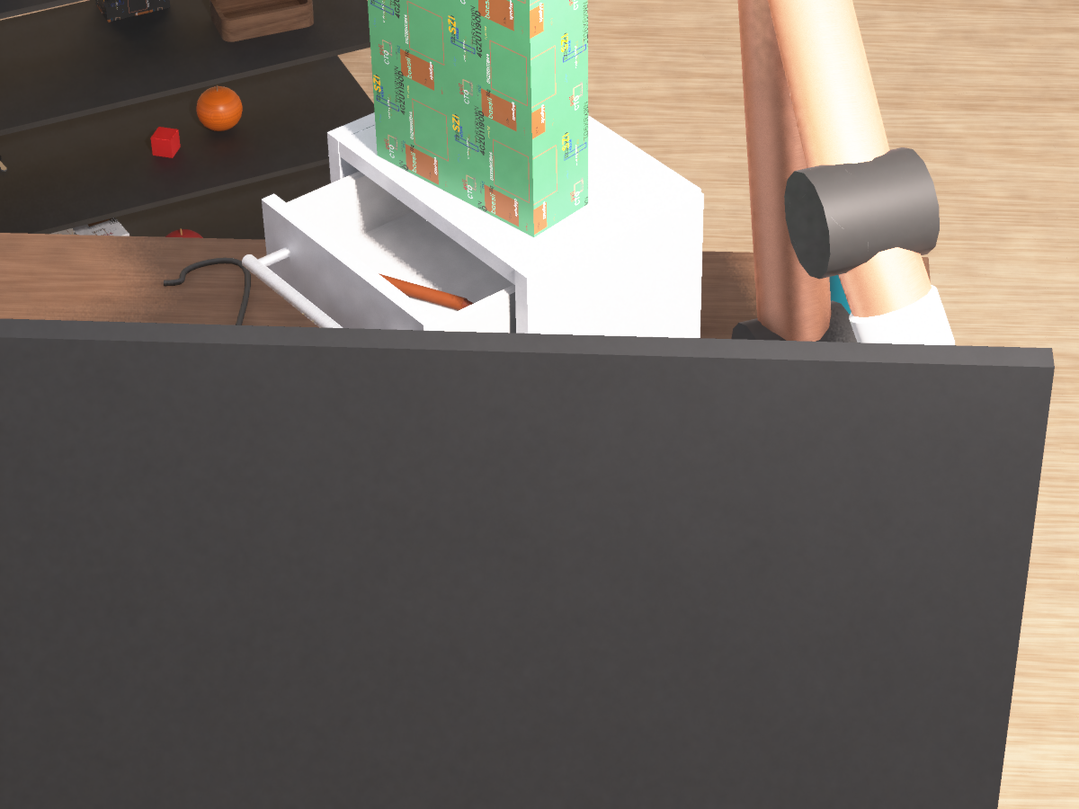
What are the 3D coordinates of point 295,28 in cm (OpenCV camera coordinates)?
(-35.0, -53.9, 390.0)

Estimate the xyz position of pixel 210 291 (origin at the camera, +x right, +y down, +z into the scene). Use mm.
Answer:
(-310, -106, 2568)

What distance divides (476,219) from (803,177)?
9.84 inches

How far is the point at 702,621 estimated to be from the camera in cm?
185.7

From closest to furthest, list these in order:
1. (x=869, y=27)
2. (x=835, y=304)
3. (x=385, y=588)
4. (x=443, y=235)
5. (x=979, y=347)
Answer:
(x=979, y=347), (x=385, y=588), (x=443, y=235), (x=835, y=304), (x=869, y=27)

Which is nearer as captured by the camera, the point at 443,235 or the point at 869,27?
the point at 443,235

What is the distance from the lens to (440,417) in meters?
1.76

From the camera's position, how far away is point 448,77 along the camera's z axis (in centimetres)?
199.2

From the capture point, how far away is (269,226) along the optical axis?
82.56 inches

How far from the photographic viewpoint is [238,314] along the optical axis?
2.53m

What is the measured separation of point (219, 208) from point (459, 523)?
2.43m

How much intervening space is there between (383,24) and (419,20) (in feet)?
0.14

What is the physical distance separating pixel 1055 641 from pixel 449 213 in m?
1.60

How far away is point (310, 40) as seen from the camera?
387.6cm

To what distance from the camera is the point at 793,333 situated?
226.0 centimetres

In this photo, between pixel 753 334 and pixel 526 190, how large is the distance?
34.6 centimetres

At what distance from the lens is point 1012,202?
4168mm

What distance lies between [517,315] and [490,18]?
0.22 meters

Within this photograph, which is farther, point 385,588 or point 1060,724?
point 1060,724

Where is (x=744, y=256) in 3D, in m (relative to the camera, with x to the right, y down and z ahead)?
(0.196, -0.141, 2.599)

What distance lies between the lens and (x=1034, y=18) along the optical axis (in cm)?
459.9

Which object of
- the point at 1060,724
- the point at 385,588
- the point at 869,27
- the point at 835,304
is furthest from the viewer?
the point at 869,27
